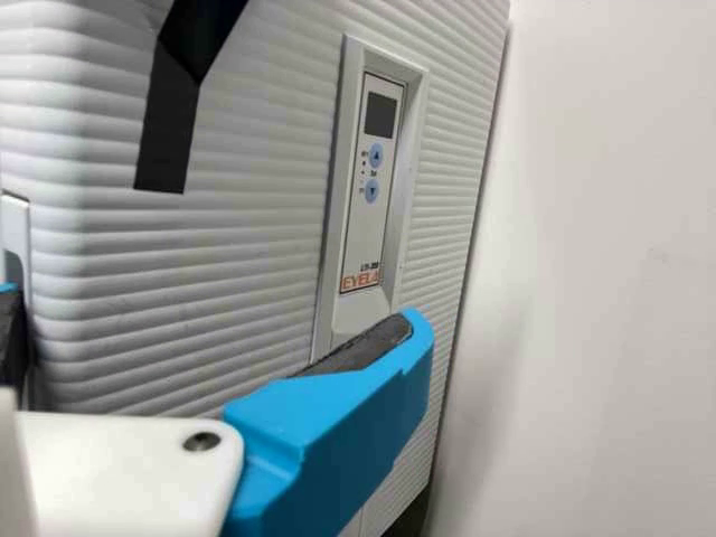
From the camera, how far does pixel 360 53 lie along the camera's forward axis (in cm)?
20.4

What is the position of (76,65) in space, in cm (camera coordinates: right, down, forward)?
(-7.1, -5.1, 12.8)

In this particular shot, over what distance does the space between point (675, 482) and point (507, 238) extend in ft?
0.503

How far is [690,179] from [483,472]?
0.209 m

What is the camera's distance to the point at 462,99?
26.6 cm

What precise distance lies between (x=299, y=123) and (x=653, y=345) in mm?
209

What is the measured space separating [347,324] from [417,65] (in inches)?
4.88

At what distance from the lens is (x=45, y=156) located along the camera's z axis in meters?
0.131

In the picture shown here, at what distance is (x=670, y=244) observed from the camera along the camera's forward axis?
25.3cm

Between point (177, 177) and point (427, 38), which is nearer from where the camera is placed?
point (177, 177)

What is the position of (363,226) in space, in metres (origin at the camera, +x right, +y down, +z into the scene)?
(0.003, -0.019, 0.233)

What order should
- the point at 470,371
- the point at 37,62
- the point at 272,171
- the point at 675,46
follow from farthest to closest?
the point at 470,371 → the point at 675,46 → the point at 272,171 → the point at 37,62

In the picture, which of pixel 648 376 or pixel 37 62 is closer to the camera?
pixel 37 62

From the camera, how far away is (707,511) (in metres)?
0.249

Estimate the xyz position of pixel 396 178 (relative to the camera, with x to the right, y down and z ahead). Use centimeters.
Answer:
(1.9, -4.3, 24.3)

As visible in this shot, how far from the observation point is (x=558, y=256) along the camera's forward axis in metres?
0.287

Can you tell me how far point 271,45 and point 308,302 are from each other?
0.328ft

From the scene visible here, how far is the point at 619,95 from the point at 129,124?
9.38 inches

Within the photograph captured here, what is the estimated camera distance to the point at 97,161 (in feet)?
0.450

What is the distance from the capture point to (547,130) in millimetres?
287

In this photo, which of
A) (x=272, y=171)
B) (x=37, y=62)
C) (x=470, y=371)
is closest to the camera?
(x=37, y=62)

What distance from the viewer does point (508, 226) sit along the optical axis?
0.305 m
